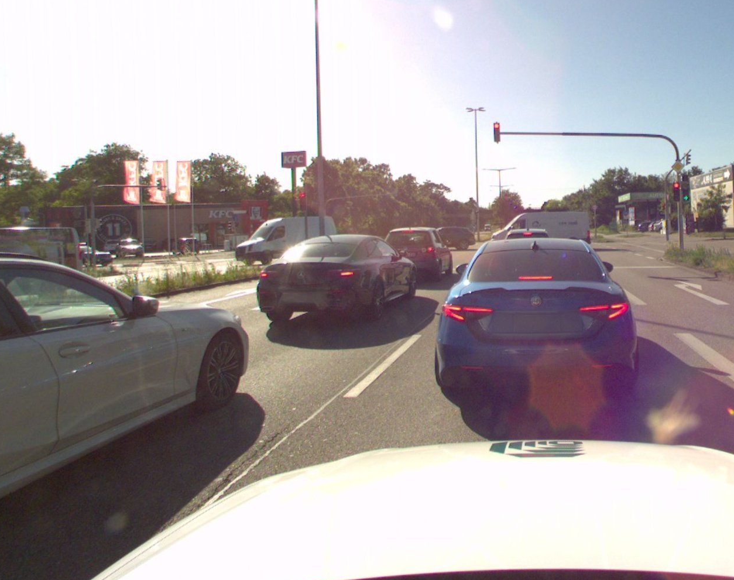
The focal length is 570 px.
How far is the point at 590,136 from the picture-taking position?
22573 millimetres

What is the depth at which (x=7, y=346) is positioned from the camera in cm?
371

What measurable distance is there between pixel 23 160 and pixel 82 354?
100 m

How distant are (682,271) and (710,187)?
46693 mm

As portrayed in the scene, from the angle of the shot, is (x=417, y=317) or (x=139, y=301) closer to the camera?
(x=139, y=301)

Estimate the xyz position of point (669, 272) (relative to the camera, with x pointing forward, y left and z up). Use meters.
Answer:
(16.49, -9.69, 0.43)

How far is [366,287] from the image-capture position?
363 inches

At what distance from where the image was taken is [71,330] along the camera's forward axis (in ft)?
13.5

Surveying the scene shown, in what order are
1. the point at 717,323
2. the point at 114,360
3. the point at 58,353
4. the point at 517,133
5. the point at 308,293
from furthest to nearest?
the point at 517,133
the point at 308,293
the point at 717,323
the point at 114,360
the point at 58,353

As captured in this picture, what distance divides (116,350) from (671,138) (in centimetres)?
2330

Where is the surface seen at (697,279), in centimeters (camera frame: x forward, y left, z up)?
(1416, -918, 16)

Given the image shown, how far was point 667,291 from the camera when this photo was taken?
11875 mm

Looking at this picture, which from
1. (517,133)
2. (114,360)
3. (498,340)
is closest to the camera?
(114,360)

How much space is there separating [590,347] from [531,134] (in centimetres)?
2077

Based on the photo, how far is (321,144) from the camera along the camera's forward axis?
2713 centimetres

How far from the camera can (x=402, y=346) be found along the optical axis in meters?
7.59

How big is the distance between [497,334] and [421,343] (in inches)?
119

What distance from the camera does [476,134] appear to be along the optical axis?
195 feet

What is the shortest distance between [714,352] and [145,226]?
78.7m

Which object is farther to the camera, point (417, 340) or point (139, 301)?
point (417, 340)

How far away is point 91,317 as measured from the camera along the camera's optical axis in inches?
172

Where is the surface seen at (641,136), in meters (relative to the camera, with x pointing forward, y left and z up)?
(21.83, -11.69, 6.44)

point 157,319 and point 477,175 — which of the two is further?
point 477,175
